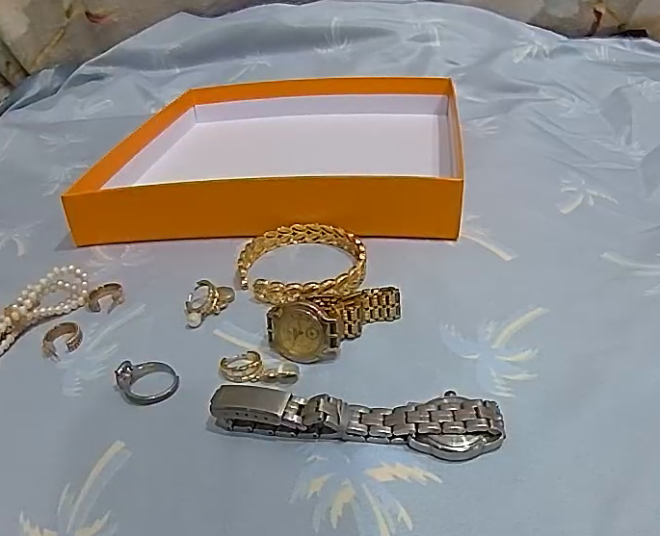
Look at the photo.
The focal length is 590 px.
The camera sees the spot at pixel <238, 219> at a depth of 0.29 m.
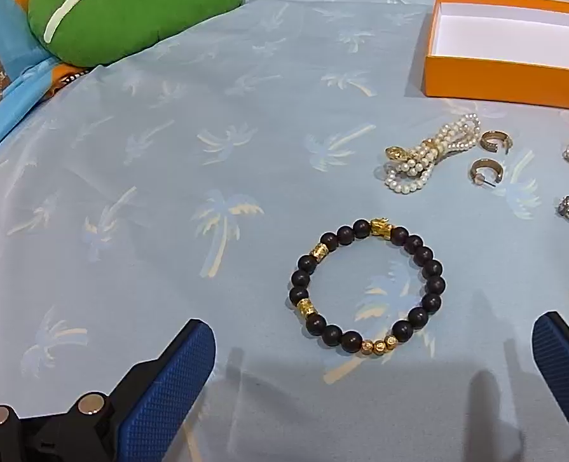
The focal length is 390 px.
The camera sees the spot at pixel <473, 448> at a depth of 0.10 m.
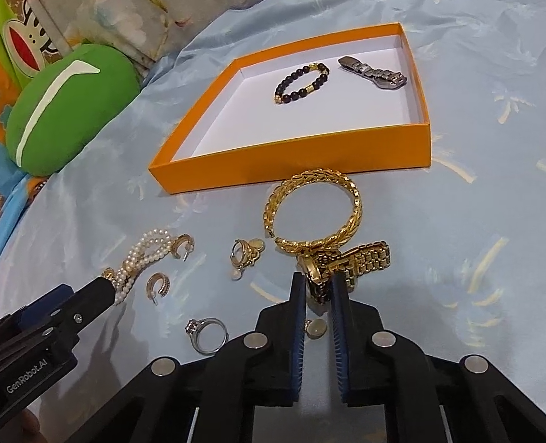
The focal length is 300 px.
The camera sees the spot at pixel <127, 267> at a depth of 0.19 m.
